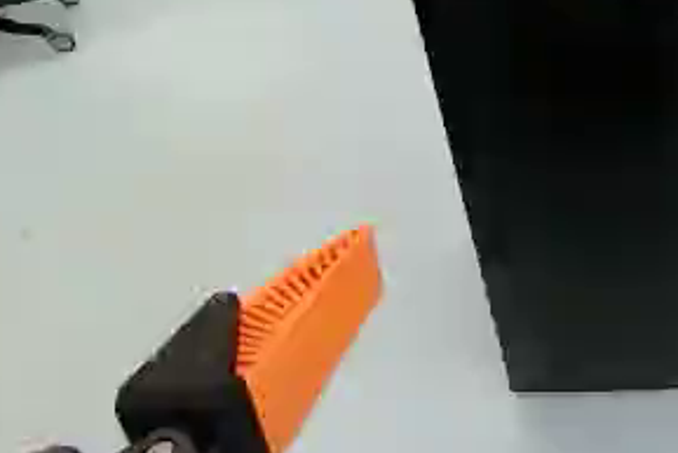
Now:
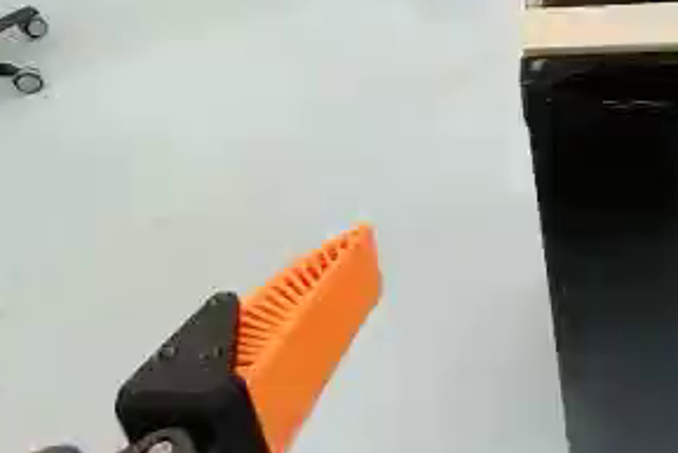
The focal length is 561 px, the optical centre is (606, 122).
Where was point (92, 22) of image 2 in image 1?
out of view
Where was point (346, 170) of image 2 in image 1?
[339, 123]
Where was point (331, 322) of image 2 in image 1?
on the gripper
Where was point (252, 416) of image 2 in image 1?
on the gripper
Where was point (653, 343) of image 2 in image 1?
[548, 215]
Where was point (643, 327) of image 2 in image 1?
[537, 198]
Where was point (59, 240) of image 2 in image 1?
[84, 174]
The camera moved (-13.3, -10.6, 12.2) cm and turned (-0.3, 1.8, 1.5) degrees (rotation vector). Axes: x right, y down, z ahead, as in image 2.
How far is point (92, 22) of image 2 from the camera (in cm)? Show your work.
Match in image 1: out of view, so can't triangulate
Depth by eye ≈ 193.9 cm
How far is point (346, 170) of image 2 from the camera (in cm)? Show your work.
Match in image 1: (339, 123)
Lens distortion: small
With the camera's turn undone = (339, 123) rotated by (0.3, -1.8, -1.5) degrees = (317, 127)
Disparity in y = 127 − 170 = -43 px
Pixels from centre = 127 − 122 = 5 px
Depth = (focal length × move down − pixels from centre × move ahead) ÷ disparity = (561 × (-10.6) − 5 × 12.2) ÷ (-43) = (-5946.6 − 61) ÷ (-43) = -6007.6 ÷ (-43) = 139.7 cm
